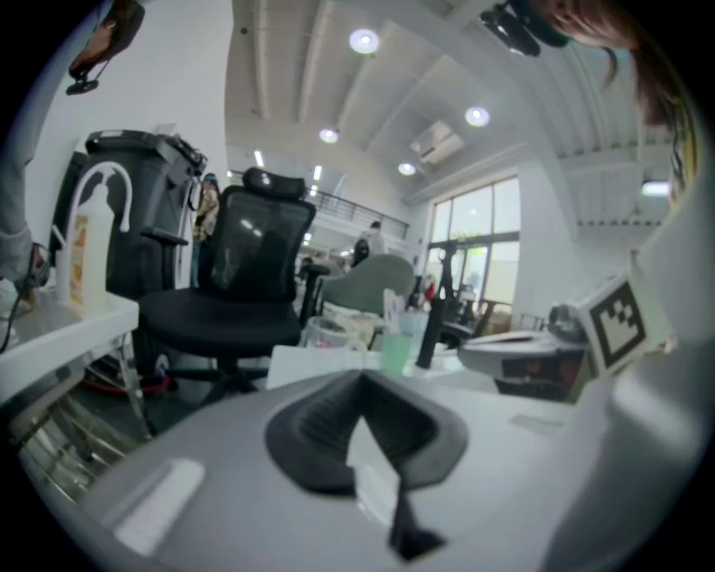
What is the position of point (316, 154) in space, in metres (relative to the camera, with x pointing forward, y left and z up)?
(4.684, 1.389, 4.395)

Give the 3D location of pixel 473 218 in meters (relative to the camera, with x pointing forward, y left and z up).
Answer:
(4.325, -3.458, 2.068)

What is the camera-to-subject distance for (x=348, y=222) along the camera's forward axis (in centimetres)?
540.9

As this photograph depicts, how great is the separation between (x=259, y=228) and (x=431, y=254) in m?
5.691

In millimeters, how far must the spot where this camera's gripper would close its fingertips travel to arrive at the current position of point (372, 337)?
785

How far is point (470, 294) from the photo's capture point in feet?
10.756

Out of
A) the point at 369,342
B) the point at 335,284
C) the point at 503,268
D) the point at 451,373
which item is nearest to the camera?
the point at 451,373

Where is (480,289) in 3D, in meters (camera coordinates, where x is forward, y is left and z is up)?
(3.890, -3.229, -0.085)

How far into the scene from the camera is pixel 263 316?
20.26 inches

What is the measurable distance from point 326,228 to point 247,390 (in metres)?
5.281

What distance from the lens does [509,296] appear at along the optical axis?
10.364 feet

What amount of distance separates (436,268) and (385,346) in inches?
218.40

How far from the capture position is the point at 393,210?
5.938m

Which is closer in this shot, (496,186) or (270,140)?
(496,186)

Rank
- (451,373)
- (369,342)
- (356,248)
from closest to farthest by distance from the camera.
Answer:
(451,373) → (369,342) → (356,248)

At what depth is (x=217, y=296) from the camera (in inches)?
23.62

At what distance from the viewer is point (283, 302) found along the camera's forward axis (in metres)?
0.780

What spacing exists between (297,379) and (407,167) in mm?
6278

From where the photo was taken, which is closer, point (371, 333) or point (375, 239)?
point (371, 333)

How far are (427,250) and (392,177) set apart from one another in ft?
10.118

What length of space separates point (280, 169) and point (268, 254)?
18.899 ft

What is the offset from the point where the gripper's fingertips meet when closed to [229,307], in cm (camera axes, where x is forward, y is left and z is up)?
(40.4, 46.7, -2.2)

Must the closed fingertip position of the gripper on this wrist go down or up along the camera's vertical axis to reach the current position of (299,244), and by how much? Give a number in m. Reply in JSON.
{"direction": "up", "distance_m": 0.275}

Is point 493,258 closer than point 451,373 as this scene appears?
No

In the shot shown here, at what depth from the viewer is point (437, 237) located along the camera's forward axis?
548.6 centimetres

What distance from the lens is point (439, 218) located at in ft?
18.059

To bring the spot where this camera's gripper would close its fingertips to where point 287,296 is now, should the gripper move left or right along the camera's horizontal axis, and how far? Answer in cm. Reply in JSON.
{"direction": "left", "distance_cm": 35.8}
